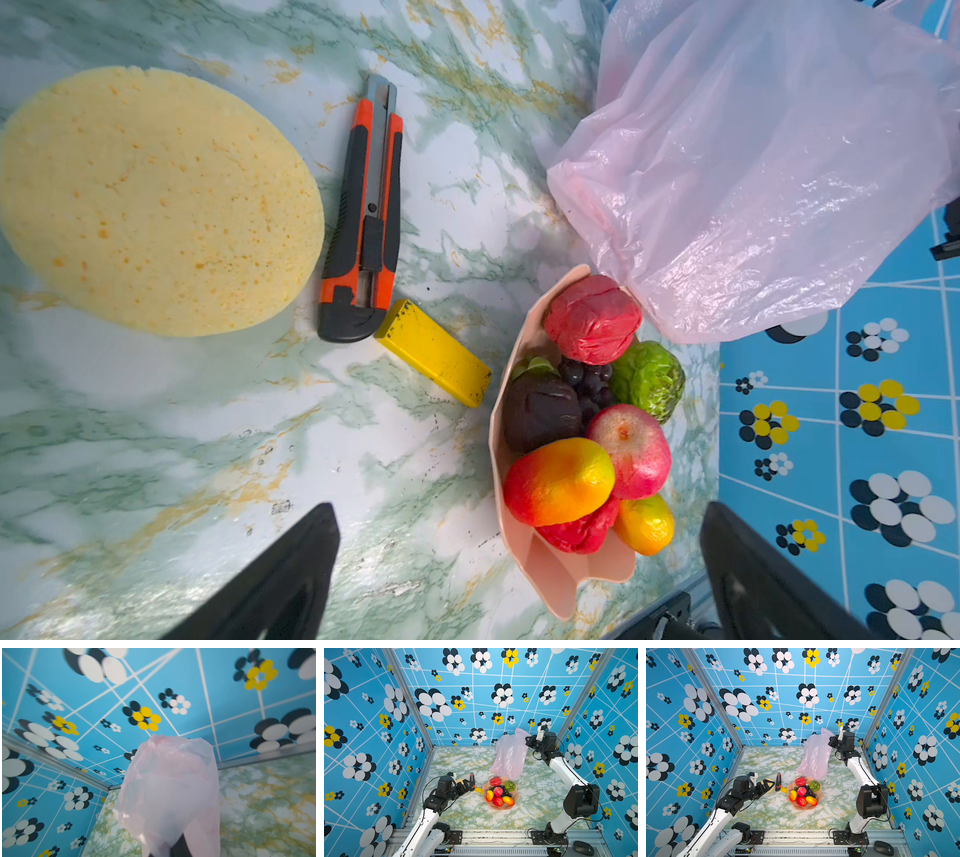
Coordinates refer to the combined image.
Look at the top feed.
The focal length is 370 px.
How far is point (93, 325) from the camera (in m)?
0.155
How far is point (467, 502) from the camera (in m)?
0.288
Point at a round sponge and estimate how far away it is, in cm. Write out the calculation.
Location: (152, 201)
Endpoints: (115, 321), (198, 79)
Size in the image = sqrt((198 - 115)^2 + (321 - 79)^2) = 256 px
Physical size ≈ 9.9 cm
Depth = focal length * physical size / size in the image = 370 * 9.9 / 256 = 14.3 cm
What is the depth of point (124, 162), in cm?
14.0
